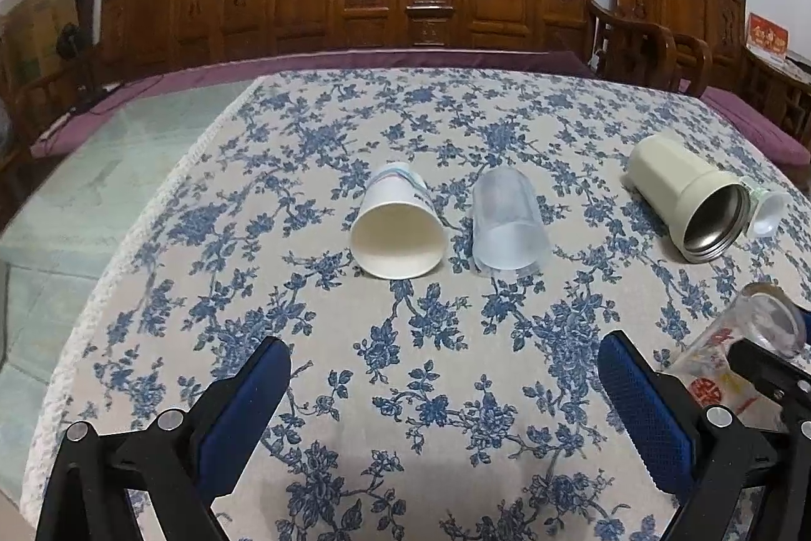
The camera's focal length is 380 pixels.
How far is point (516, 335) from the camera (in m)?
0.260
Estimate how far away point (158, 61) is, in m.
1.161
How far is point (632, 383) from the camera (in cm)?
8.7
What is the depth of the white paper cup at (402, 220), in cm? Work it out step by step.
Real size ≈ 6.6 cm
Edge pixels: (349, 245), (432, 207)
Apparent size = sqrt((432 - 349)^2 + (245 - 207)^2) = 91 px
Depth = focal length * real size / apparent size = 380 * 6.6 / 91 = 27.6 cm
